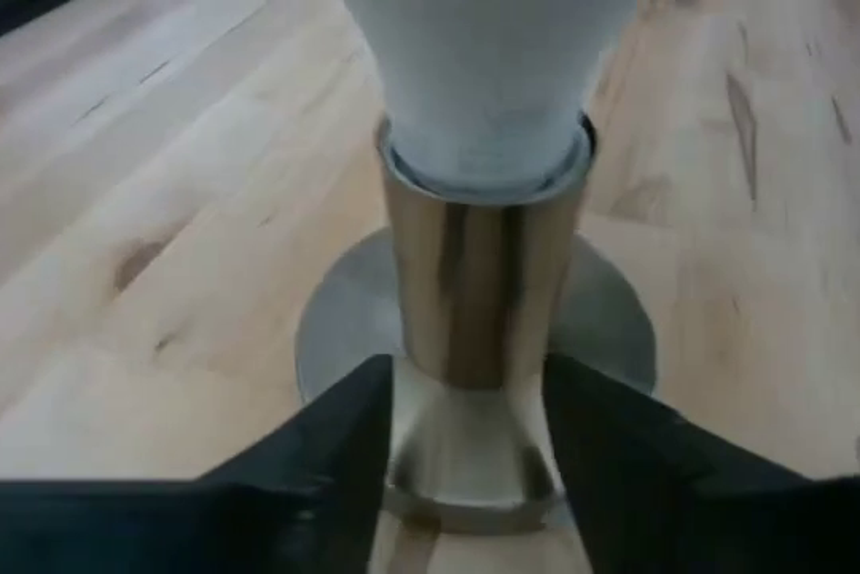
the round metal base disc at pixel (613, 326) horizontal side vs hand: right
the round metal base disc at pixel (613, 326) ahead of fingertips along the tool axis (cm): 4.0
